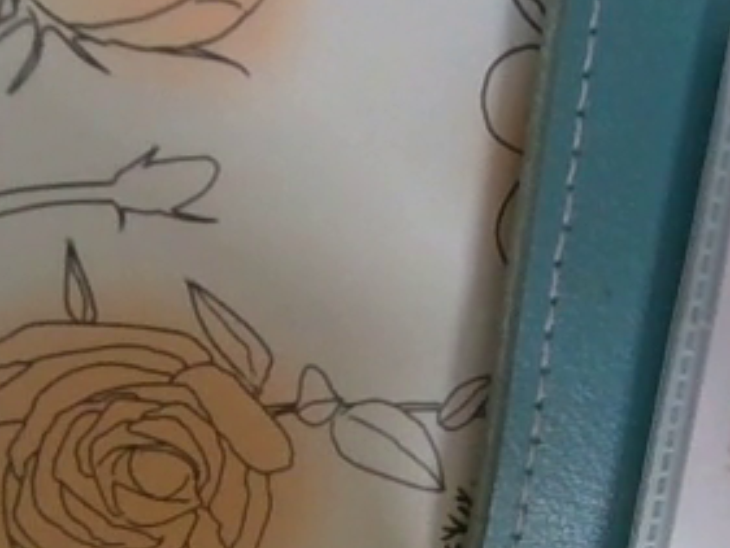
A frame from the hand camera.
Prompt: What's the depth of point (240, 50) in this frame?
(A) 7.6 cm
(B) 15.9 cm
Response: A

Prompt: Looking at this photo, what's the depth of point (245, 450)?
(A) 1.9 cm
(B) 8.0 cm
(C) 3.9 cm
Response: B

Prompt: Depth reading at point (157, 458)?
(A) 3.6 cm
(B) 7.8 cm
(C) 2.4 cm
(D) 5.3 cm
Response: B

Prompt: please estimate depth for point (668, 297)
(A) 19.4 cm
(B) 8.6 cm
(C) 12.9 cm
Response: B

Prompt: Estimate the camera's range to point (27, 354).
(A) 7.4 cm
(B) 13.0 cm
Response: A

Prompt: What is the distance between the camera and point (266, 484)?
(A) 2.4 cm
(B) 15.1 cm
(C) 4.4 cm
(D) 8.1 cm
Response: D

